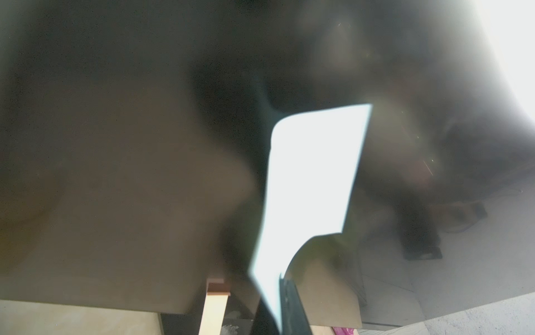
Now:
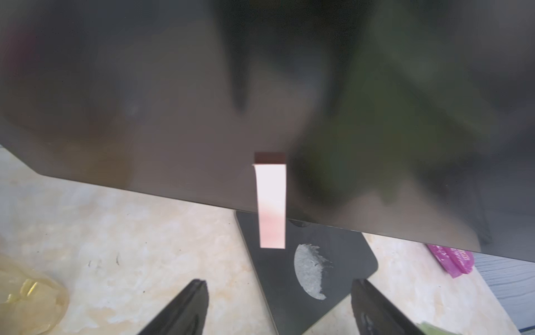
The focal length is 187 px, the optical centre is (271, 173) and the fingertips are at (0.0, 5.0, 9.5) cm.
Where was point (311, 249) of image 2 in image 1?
[230, 330]
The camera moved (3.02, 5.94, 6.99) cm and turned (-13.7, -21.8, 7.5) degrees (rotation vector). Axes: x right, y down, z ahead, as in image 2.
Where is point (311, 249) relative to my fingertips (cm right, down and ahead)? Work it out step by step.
In image 1: (230, 330)
Lens distortion: small, but non-square pixels can throw off triangulation
Estimated depth: about 33.5 cm
Right of the camera: about 7.0 cm
Down from the camera: about 12.6 cm
Offset = (right, down, depth) - fingertips = (7.0, 12.6, 33.5) - (0.0, 5.0, 9.5) = (7.0, 7.6, 24.0) cm
Between the fingers? no
